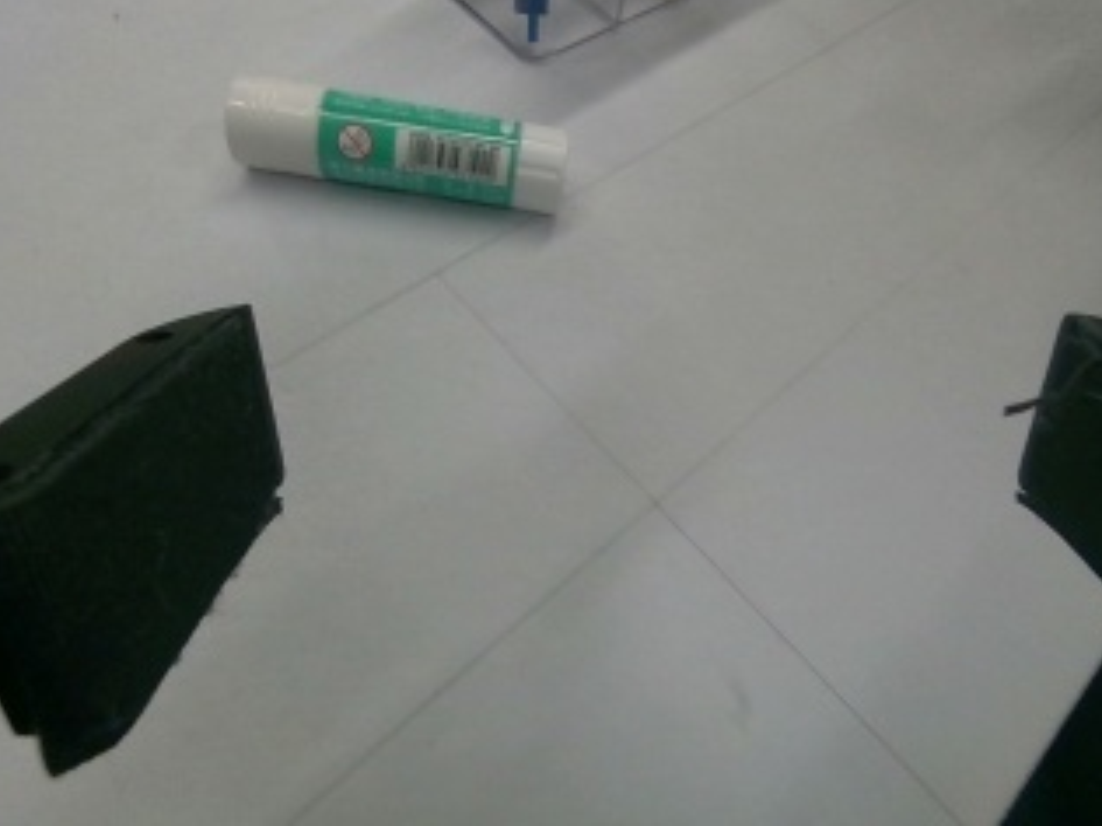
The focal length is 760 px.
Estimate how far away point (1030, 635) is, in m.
0.199
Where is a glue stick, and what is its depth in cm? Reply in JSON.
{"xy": [306, 131], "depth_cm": 21.2}
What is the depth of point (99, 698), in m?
0.063
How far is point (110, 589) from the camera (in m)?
0.063
